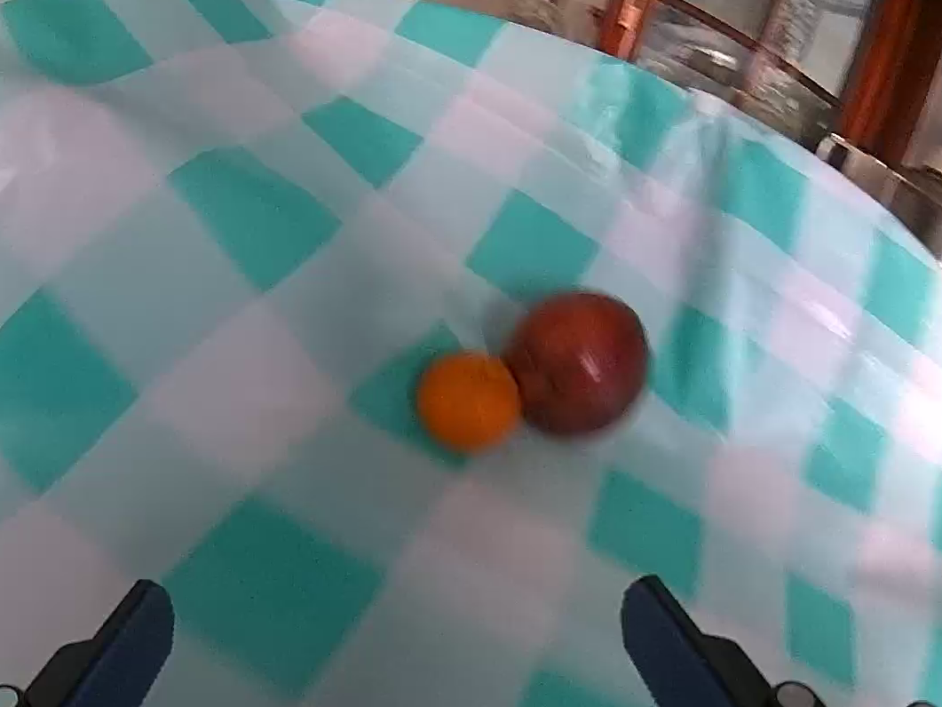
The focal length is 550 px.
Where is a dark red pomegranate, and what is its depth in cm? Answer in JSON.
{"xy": [576, 358], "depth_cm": 22.6}
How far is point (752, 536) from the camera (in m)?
0.24
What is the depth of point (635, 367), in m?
0.23
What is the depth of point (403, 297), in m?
0.24
